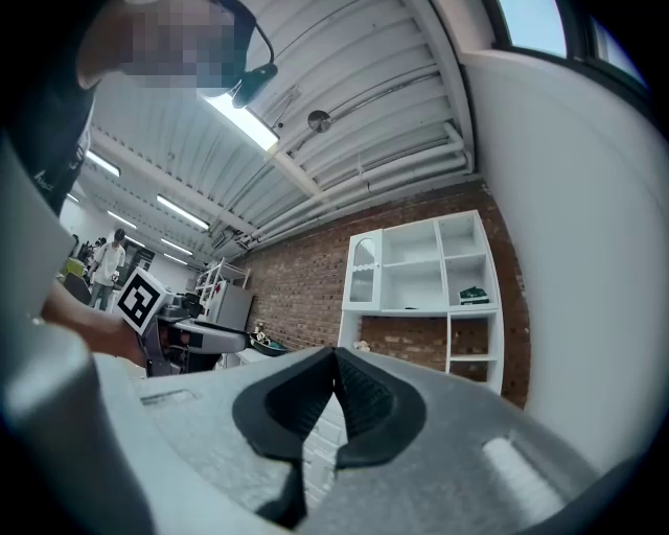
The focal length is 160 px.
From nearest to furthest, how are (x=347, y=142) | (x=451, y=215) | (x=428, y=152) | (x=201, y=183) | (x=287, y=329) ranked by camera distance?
(x=451, y=215), (x=428, y=152), (x=347, y=142), (x=287, y=329), (x=201, y=183)

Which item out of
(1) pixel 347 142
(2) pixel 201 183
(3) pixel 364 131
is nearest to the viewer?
(3) pixel 364 131

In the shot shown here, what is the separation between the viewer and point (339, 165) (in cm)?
184.2

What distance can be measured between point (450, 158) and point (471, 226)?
0.830 metres

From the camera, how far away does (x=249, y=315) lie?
263.7cm

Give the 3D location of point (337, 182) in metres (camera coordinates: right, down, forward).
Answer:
(0.026, -1.173, 2.050)

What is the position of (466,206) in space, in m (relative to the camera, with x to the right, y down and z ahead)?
(1.255, -0.573, 1.198)

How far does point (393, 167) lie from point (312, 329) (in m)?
1.892

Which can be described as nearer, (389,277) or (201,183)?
(389,277)

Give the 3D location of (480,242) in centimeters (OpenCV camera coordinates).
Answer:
(97.7, -15.8, 83.8)

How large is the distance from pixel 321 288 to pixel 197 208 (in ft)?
11.691

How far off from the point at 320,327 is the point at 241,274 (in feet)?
8.313

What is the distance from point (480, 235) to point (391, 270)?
67.4cm

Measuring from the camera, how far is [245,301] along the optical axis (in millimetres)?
2563

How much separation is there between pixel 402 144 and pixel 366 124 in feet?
1.520

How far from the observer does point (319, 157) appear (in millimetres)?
1766

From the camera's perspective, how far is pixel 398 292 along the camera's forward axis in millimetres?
1238

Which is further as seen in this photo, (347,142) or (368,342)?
(347,142)

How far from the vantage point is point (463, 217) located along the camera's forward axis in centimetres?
91.5

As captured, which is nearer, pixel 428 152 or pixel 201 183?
pixel 428 152

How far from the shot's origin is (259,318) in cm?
239.9

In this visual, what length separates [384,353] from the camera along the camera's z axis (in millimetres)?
1163

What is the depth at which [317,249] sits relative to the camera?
2214 millimetres
